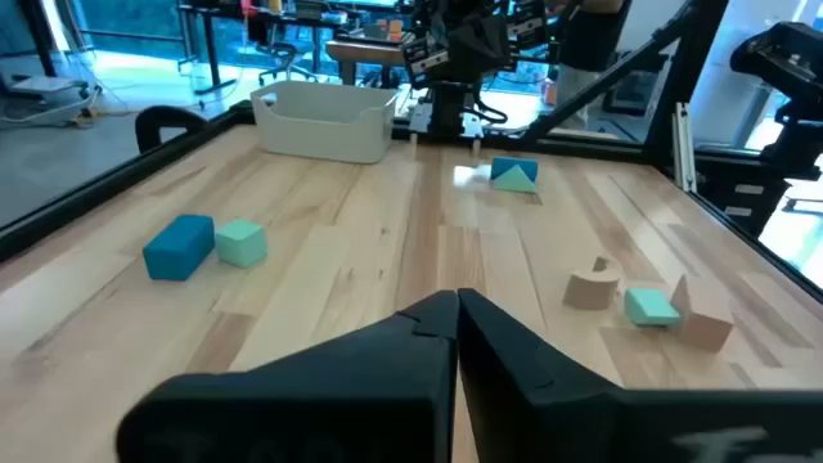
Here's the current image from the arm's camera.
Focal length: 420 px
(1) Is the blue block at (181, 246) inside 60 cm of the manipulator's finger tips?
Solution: Yep.
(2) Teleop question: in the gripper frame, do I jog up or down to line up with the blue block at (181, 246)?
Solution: Down.
